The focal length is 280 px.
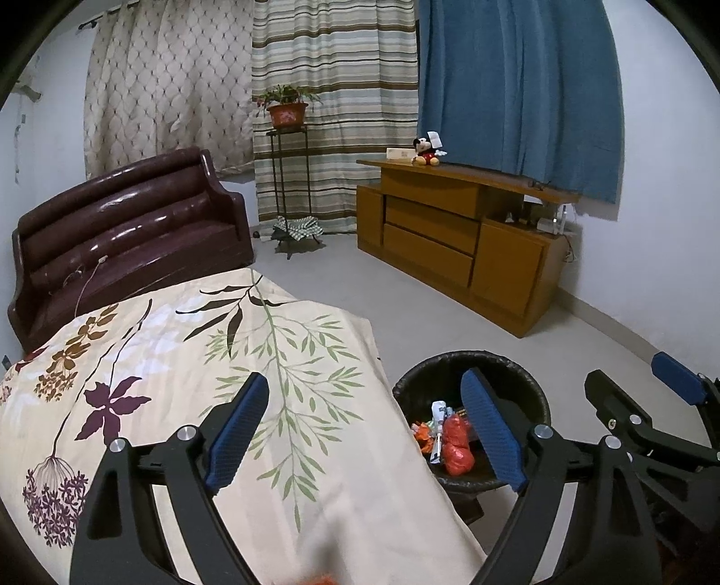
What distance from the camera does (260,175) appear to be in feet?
6.82

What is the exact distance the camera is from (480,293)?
128.9 cm

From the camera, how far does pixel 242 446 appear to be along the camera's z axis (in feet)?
0.26

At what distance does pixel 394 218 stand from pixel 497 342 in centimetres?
93.4

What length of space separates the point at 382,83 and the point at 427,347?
1.94 m

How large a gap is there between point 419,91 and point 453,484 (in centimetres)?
217.4

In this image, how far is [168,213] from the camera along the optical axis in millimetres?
1607

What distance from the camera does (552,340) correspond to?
1151 mm

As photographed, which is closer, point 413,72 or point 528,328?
point 528,328

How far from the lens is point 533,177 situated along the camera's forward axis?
1.25 meters

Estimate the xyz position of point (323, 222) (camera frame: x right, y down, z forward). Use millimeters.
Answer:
(-348, -674, 2240)

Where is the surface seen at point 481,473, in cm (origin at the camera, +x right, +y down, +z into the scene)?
(16.3, 23.9, 30.8)

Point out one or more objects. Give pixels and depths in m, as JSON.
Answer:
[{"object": "bench", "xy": [180, 369], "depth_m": 0.271}]

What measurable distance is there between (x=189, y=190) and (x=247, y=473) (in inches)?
90.25

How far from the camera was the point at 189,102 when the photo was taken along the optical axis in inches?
57.78

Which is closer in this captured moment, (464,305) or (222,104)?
(464,305)

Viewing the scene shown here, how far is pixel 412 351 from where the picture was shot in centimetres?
115.4

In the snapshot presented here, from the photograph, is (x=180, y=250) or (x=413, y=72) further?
(x=413, y=72)
